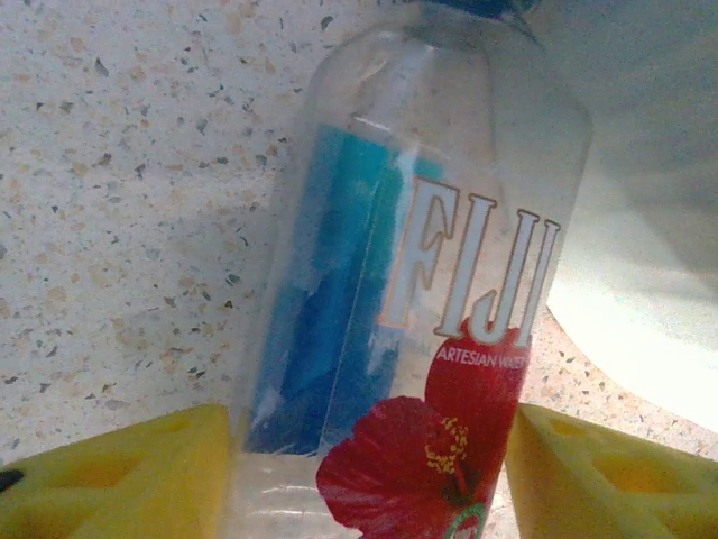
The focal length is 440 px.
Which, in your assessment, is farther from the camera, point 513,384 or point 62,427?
point 62,427

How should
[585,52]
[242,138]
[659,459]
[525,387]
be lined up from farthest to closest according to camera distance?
[525,387] > [242,138] > [585,52] > [659,459]

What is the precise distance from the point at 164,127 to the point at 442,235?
7.8cm

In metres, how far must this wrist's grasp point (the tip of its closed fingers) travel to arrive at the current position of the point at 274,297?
0.045

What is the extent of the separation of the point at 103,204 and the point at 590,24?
11.8cm

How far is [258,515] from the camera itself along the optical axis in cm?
8.2

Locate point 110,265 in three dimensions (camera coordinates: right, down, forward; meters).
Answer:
(-0.062, -0.001, 0.108)

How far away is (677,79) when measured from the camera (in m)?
0.075

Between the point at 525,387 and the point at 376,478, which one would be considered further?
the point at 525,387

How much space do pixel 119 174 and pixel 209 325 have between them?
1.72 inches

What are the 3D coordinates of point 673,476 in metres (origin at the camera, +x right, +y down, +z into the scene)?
(0.046, 0.030, 0.063)

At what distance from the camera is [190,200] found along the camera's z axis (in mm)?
112

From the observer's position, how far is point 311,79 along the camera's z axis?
0.389 ft

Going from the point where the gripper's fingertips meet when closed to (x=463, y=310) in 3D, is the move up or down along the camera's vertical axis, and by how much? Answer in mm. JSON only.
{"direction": "up", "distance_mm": 27}

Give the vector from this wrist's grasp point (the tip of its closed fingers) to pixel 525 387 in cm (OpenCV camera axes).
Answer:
(5.4, 0.6, 5.2)

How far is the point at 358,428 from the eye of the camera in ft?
0.242

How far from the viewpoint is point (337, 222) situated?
7.3 cm

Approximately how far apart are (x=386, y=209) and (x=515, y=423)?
50 millimetres

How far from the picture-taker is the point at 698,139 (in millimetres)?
73

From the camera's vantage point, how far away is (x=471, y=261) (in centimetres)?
7.6

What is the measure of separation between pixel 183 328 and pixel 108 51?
0.071 meters

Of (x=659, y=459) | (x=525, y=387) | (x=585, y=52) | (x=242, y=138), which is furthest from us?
(x=525, y=387)

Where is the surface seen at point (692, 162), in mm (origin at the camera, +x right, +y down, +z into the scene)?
(58, -19, 75)

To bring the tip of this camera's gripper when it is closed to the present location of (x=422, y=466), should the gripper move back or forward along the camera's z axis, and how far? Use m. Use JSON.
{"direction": "back", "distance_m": 0.017}

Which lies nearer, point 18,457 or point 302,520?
point 302,520

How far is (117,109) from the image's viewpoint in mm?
106

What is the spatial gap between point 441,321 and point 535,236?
0.97 inches
